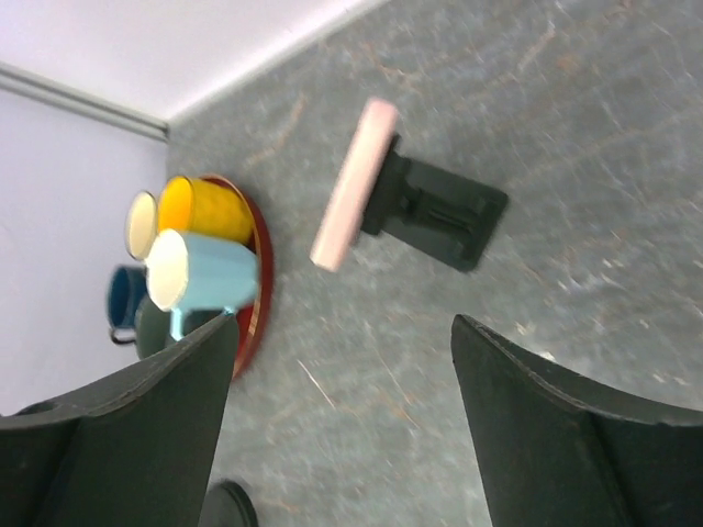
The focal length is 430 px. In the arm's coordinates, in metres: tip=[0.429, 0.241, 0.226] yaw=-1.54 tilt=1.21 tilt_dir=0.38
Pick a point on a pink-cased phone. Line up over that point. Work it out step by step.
Pink-cased phone: at (375, 132)
Going straight down, the gripper lands at: (544, 339)
Error right in the image ≈ 0.006 m, after correcting for the viewing angle (in raw pixels, the point is left of the landing spot)
Error up in the image ≈ 0.076 m
Image right, in the arm's axes = (cos(yaw), sin(yaw)) = (cos(-1.54), sin(-1.54)) = (0.031, -1.000)
Image up, in the arm's axes = (-sin(yaw), cos(yaw)) = (1.000, 0.031)
Move = error right * image right + error up * image up = 0.006 * (0.031, -1.000) + 0.076 * (1.000, 0.031) = (0.076, -0.004) m
Target = tip + move = (0.429, 0.241) + (0.076, -0.004) = (0.505, 0.237) m
Length of the move = sqrt(0.076^2 + (-0.004)^2) = 0.076 m
Lined up before moving (within 0.02 m)? 0.076 >= 0.02, so no
